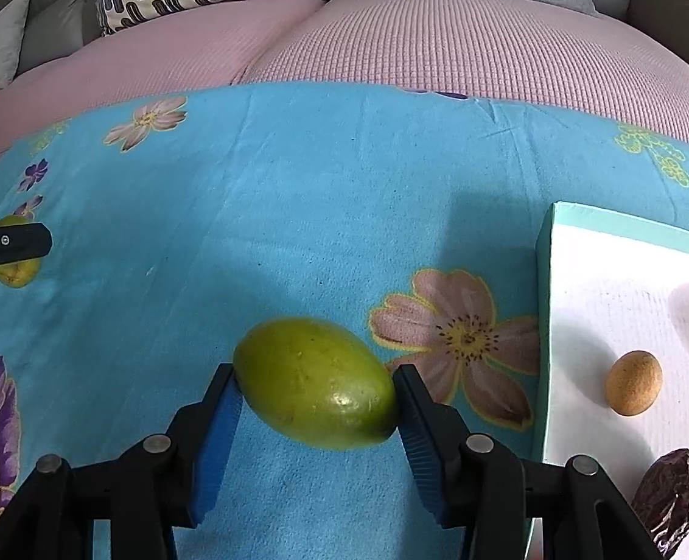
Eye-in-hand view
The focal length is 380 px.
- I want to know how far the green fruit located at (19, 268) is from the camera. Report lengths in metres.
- around 0.145 m
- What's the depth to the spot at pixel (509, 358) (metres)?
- around 0.144 m
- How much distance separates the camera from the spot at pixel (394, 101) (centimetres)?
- around 25.5 cm
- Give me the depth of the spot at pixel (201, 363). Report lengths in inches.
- around 6.0 in
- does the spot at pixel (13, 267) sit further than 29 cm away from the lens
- no
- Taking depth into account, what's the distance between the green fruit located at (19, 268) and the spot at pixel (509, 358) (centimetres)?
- around 24.8 cm
